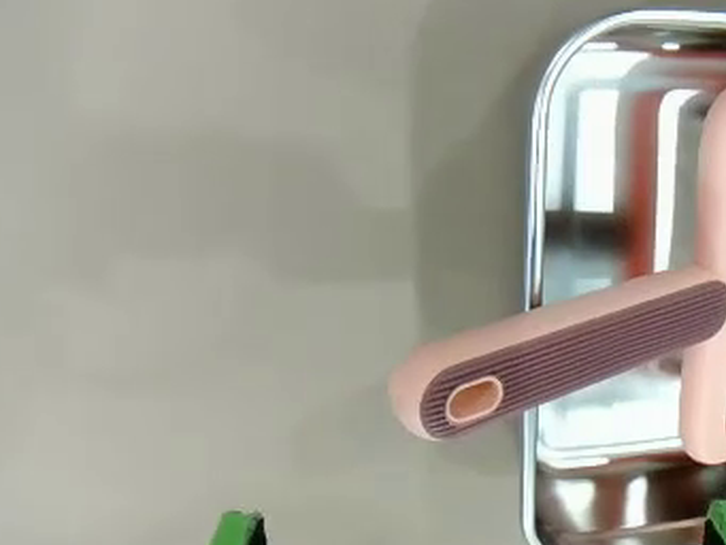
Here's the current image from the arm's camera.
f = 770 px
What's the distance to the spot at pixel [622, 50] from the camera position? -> Around 231 mm.
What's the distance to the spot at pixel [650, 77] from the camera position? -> Around 238 mm.
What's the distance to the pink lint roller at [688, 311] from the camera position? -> Around 211 mm.
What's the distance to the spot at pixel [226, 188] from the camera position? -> Around 253 mm.
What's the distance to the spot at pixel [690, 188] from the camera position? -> Around 254 mm.
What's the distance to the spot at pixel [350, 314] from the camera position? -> Around 269 mm.
